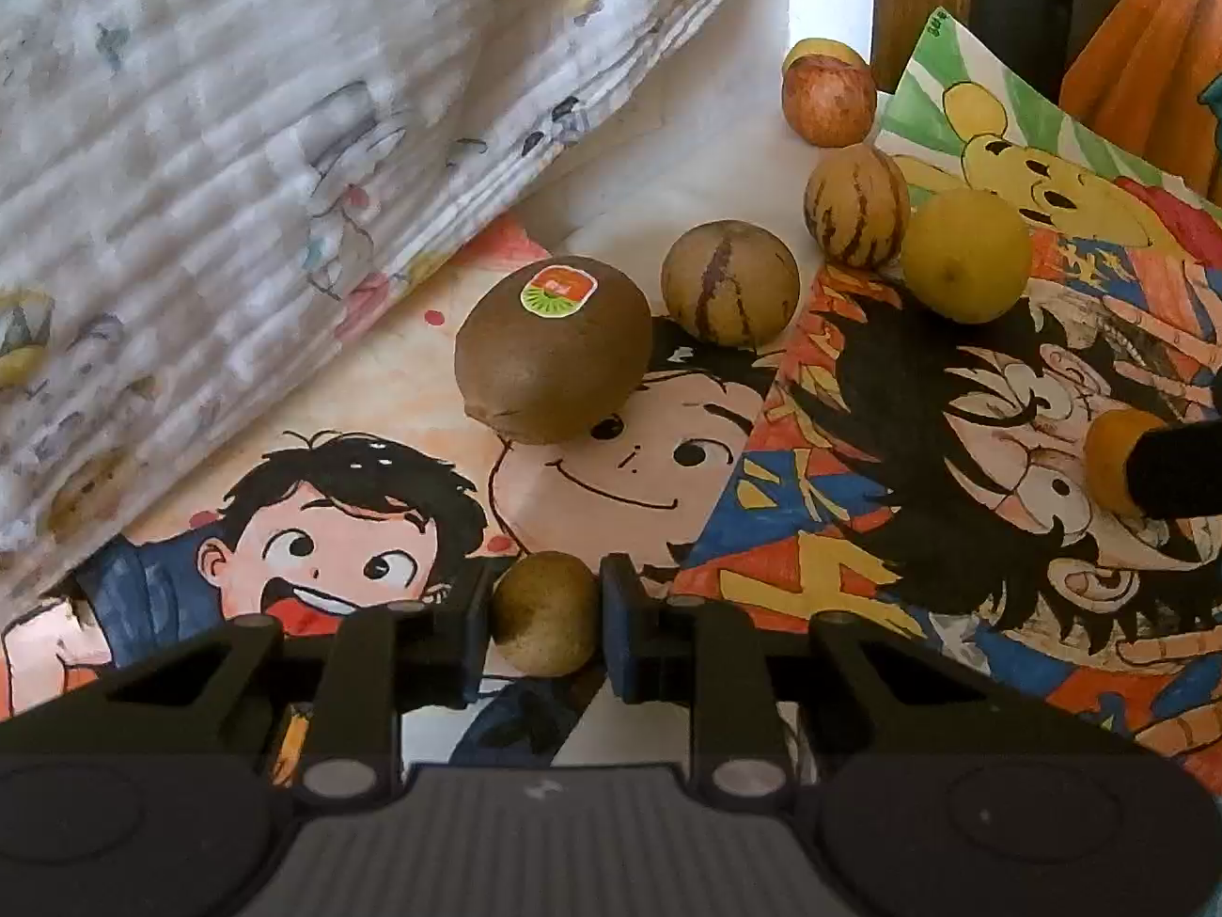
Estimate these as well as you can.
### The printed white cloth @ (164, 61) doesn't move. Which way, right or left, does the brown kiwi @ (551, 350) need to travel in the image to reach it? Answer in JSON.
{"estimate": "left"}

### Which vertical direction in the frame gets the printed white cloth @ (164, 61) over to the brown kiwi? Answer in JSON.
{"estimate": "down"}

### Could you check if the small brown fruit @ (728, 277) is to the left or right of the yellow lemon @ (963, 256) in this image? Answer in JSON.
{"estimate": "left"}

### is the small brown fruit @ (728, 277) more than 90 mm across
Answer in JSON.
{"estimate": false}

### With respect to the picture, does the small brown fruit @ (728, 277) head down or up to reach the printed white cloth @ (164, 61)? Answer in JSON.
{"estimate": "up"}

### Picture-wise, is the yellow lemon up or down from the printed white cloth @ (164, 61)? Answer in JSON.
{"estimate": "down"}

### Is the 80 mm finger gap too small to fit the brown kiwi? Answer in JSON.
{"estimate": false}

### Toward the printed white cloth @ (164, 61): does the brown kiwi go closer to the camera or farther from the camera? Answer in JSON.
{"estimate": "closer"}

